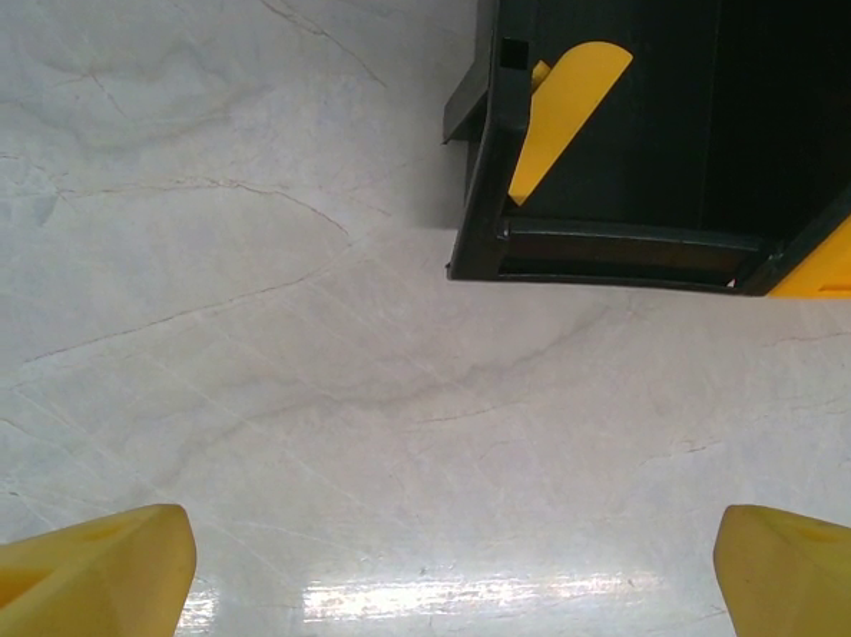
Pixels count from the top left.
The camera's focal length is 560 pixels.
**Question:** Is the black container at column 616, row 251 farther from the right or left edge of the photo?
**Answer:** left

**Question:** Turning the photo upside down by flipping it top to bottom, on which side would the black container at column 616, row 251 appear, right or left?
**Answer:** right

